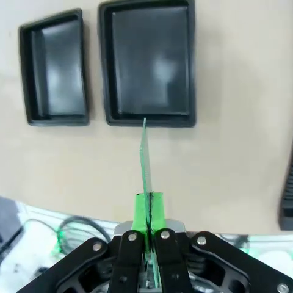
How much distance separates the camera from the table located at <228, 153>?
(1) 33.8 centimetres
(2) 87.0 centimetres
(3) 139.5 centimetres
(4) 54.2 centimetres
1
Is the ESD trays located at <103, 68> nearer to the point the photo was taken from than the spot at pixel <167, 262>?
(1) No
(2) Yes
1
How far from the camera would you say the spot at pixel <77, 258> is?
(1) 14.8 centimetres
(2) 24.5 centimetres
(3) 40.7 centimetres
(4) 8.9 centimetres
4
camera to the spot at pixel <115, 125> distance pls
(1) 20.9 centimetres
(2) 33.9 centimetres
2
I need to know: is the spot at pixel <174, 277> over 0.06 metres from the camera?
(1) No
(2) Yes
2
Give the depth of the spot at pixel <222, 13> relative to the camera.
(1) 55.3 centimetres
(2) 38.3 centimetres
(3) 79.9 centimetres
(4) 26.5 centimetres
4
